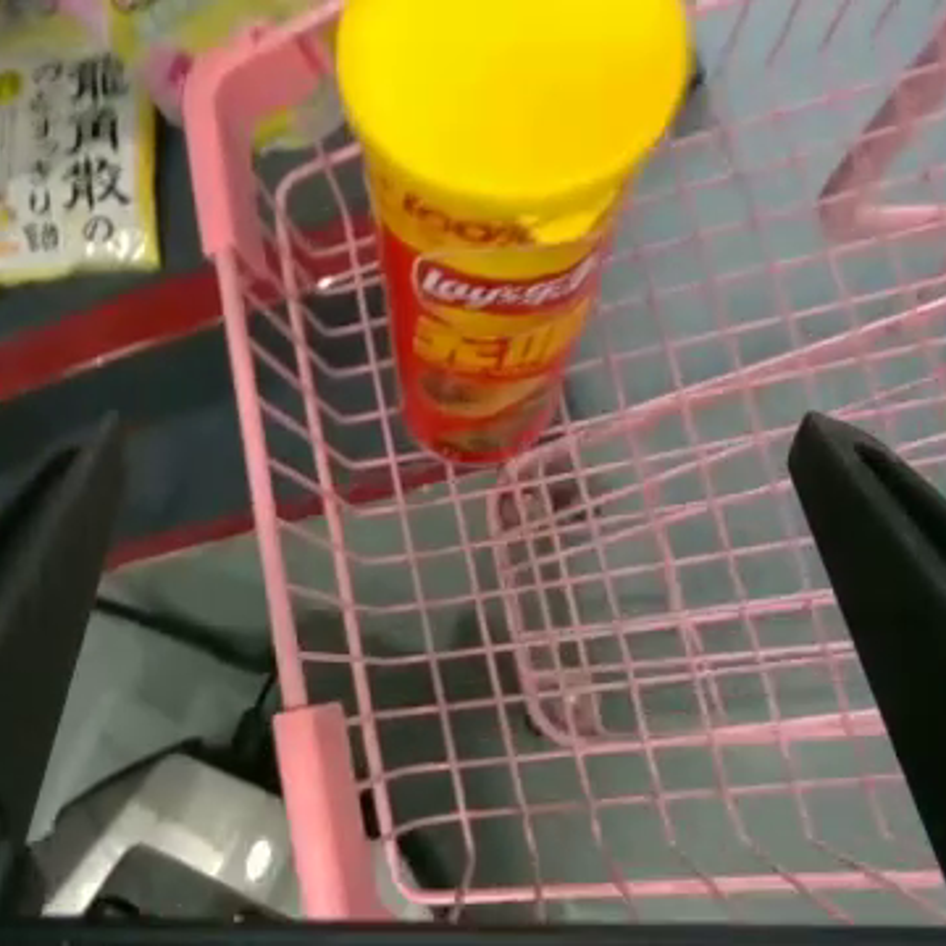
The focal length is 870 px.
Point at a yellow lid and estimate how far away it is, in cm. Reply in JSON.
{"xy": [511, 93], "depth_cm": 16.7}
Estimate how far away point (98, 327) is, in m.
0.577
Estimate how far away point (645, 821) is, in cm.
93.4
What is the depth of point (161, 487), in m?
0.986
